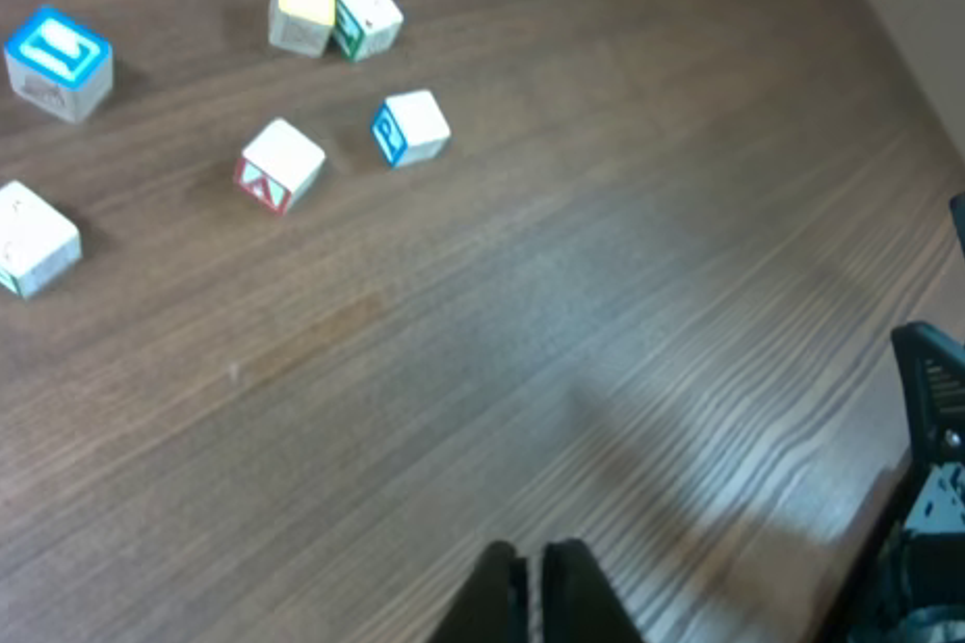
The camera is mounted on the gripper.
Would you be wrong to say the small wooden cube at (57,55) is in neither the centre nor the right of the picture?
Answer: No
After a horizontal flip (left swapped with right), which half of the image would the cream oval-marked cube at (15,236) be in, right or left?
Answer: Right
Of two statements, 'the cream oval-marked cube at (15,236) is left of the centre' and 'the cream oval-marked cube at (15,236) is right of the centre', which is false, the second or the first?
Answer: The second
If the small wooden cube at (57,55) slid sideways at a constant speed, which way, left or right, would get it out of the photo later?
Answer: Right
